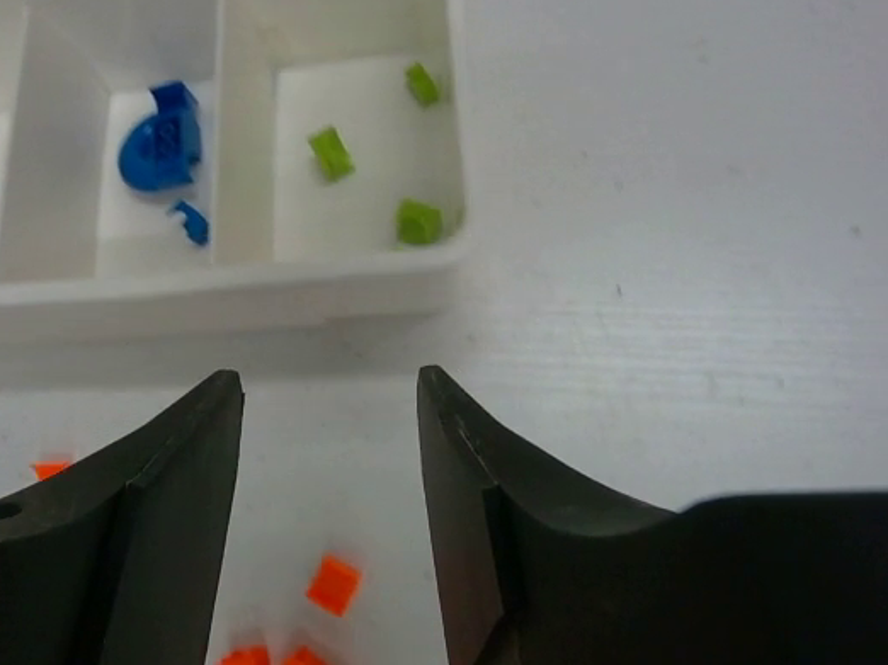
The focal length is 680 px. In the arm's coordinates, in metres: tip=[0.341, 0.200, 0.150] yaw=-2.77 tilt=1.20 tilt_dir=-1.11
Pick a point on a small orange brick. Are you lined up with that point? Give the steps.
Small orange brick: pixel (335, 584)
Going straight down, the gripper lands at: (411, 440)
Gap right in the image ≈ -0.030 m
Gap up in the image ≈ -0.053 m
Image right, in the arm's axes = (cos(yaw), sin(yaw)) = (cos(-2.77), sin(-2.77)) = (-0.932, -0.363)
Image up, in the arm's axes = (-sin(yaw), cos(yaw)) = (0.363, -0.932)
Move = gap right × image right + gap up × image up = -0.030 × (-0.932, -0.363) + (-0.053) × (0.363, -0.932) = (0.009, 0.060) m
Target = tip + move = (0.341, 0.200) + (0.009, 0.060) = (0.350, 0.260) m
Length of the move = √(0.009² + 0.060²) = 0.061 m
Lined up (within 0.02 m)? 0.061 ≥ 0.02, so no
